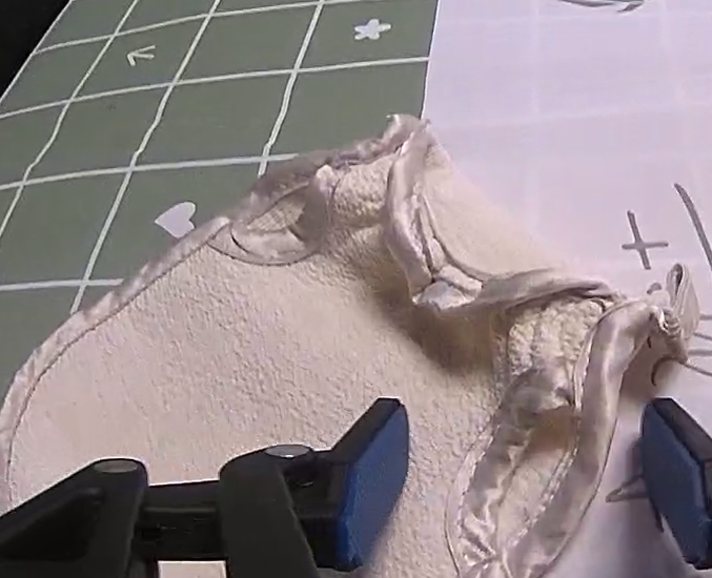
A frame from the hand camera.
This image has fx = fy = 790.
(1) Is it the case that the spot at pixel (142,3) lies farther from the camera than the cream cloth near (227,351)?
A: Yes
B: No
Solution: A
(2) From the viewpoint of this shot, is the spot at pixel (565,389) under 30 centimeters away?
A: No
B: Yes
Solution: B
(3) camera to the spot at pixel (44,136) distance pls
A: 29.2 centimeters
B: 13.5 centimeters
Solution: A
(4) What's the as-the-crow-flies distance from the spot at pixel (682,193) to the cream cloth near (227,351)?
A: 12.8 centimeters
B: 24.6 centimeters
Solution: A
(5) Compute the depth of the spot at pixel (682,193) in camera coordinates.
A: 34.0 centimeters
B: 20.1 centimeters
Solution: B
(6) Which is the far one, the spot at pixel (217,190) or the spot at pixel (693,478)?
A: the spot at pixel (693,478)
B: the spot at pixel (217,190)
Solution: B
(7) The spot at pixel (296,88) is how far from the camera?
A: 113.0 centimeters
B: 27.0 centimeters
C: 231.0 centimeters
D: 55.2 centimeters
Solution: B
